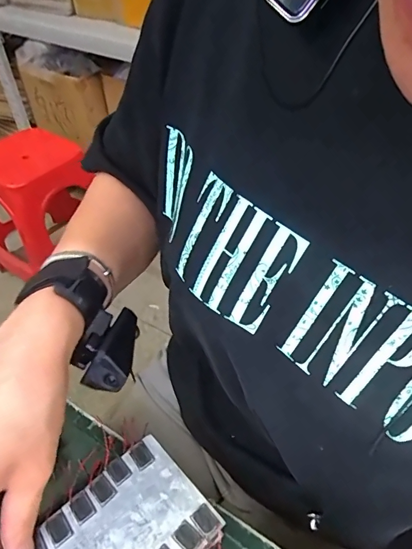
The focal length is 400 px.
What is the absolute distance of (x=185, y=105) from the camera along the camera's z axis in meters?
0.224

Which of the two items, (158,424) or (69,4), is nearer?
(158,424)

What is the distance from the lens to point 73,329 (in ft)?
0.854

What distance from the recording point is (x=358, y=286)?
0.605 ft

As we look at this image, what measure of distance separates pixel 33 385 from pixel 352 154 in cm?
20.6

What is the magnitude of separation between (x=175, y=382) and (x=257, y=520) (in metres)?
0.164

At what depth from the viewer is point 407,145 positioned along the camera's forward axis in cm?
15.4

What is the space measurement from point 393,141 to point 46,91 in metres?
1.388

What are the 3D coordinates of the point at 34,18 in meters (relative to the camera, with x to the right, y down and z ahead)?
(-0.504, -0.750, 1.183)

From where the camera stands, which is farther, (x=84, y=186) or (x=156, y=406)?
(x=84, y=186)

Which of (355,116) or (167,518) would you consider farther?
(167,518)

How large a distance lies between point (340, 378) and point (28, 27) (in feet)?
4.531

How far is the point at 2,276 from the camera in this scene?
139.6cm

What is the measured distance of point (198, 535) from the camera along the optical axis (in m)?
0.255

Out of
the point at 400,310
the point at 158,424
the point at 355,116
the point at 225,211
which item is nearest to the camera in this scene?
the point at 355,116

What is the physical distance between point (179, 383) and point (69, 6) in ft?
4.013

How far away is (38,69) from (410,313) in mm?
1411

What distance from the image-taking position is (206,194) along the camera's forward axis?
0.697 ft

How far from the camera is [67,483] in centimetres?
30.2

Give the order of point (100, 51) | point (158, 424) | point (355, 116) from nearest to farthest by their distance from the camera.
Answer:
point (355, 116)
point (158, 424)
point (100, 51)

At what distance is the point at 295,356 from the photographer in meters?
0.211

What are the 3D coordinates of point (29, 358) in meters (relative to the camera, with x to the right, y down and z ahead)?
(-0.104, 0.049, 0.236)

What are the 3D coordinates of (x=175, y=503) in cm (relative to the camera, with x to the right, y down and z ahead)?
(-2.0, 15.4, 27.0)
